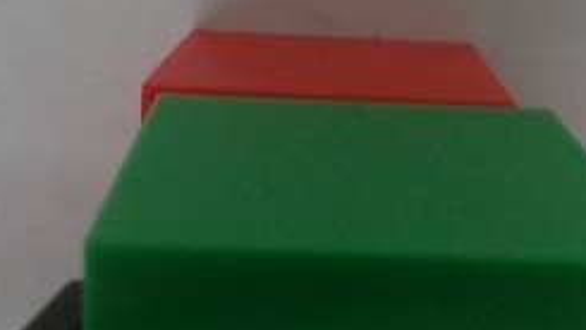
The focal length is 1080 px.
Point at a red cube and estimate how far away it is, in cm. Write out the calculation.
Pixel: (326, 72)
Opposite edges: (150, 75), (487, 62)
Span in pixels = sqrt((487 - 150)^2 + (75 - 62)^2) = 337 px
Physical span ≈ 5.5 cm
Distance from the camera = focal length * physical span / span in pixels = 1080 * 5.5 / 337 = 17.6 cm
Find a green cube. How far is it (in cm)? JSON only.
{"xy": [379, 328], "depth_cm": 10.4}
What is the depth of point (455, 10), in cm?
18.7
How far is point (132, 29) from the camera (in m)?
0.189
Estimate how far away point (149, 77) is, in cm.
19.0
